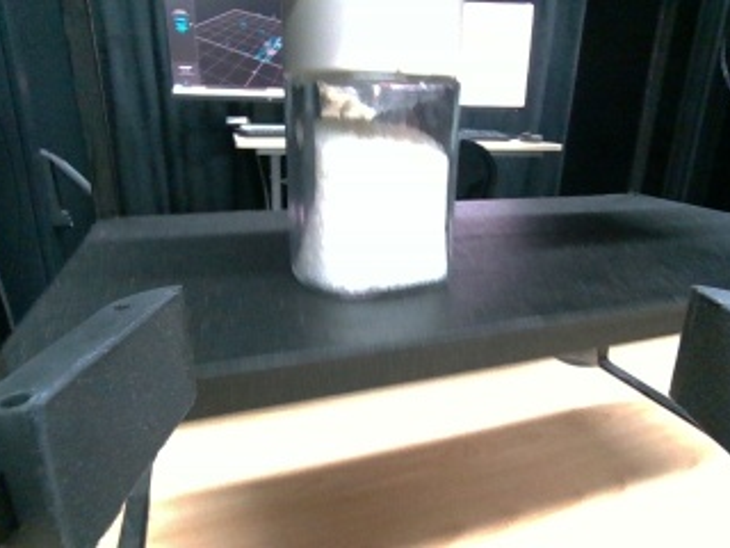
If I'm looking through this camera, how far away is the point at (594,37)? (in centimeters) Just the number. 114.2
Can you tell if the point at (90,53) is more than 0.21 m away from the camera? yes
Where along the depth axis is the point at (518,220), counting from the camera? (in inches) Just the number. 11.8
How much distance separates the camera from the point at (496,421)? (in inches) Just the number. 13.8
